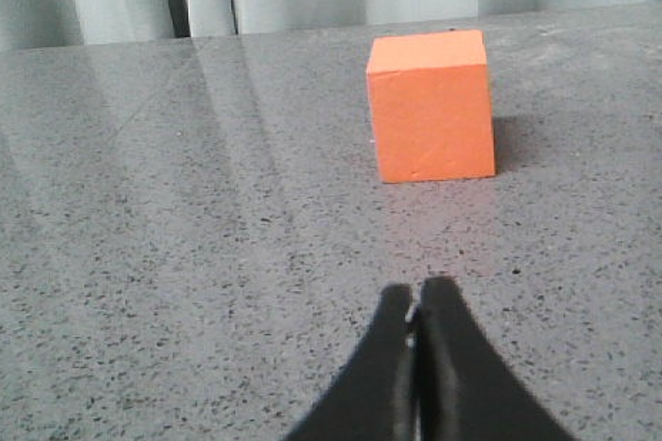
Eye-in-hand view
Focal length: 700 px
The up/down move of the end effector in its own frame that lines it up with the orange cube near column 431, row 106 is 3 cm down.
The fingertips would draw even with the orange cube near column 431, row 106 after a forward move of 23 cm.
